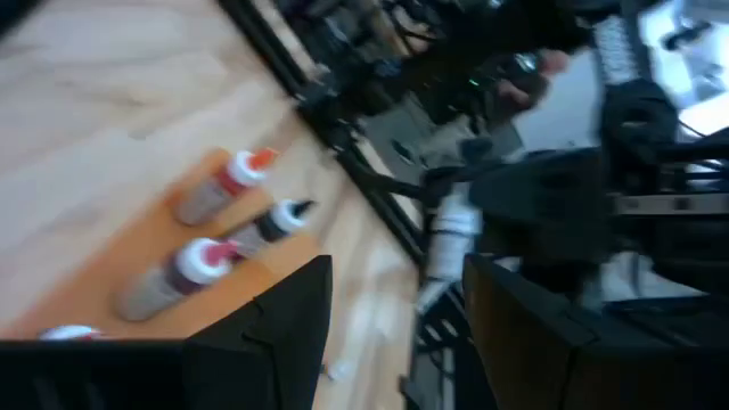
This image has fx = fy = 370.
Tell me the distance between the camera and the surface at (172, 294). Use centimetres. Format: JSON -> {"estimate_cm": 24.9}
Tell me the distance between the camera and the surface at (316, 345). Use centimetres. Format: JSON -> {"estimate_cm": 8.5}
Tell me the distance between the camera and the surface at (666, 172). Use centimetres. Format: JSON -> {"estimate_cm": 18.2}
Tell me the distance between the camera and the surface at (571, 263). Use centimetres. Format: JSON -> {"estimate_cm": 19.0}
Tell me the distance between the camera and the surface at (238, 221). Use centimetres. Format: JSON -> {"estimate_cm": 41.5}
